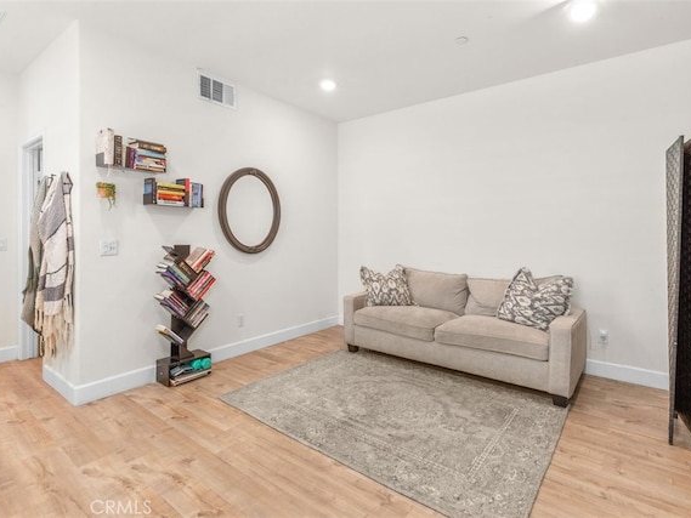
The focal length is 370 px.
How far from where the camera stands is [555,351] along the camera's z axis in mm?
2629

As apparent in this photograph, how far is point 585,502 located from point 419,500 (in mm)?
781

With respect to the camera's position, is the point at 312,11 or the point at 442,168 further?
the point at 442,168

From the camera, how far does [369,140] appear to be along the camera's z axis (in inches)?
188

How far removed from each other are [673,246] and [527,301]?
104 centimetres

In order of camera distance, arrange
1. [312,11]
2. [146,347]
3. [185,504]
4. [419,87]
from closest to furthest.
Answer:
[185,504] → [312,11] → [146,347] → [419,87]

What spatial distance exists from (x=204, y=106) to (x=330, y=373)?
2.78 m

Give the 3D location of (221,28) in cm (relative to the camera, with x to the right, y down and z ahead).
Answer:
(-93, -175, 282)

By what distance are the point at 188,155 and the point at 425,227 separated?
2599 millimetres

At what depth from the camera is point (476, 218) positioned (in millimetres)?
3895

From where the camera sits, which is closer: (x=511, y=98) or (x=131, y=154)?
(x=131, y=154)

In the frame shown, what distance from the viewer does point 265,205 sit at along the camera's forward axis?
415 centimetres

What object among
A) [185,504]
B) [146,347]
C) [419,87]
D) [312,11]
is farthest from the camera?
[419,87]

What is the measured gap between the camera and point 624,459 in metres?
2.02

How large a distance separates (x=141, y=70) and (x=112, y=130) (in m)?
0.68

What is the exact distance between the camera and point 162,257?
3259mm

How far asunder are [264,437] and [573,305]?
289 centimetres

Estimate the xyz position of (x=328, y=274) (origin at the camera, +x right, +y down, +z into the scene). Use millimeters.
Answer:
(-223, 214, 5026)

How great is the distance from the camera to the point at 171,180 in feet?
10.9

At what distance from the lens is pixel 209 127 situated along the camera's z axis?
11.8 feet

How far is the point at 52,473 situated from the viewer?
1996mm

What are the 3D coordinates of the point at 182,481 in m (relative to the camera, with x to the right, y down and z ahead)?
(-0.83, 1.14, 1.92)
